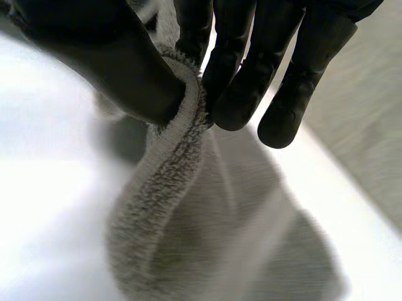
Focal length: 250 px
Q1. So how far is the spot at pixel <389, 169> from the spot at pixel <20, 209> (m)?
A1. 0.660

Q2. Find the real distance, not the image one, between the spot at pixel <41, 226> and the spot at pixel <365, 25>. Use m.
A2. 0.739

Q3. Need depth of the spot at pixel <365, 25> from the camera. Use m.
A3. 0.582

Q4. Who is nearer to the camera, the spot at pixel <20, 209> or the spot at pixel <389, 169>?
A4. spot at pixel <20, 209>

Q5. How far is the spot at pixel <41, 226> from where the picture was taken (m)?
A5. 0.184

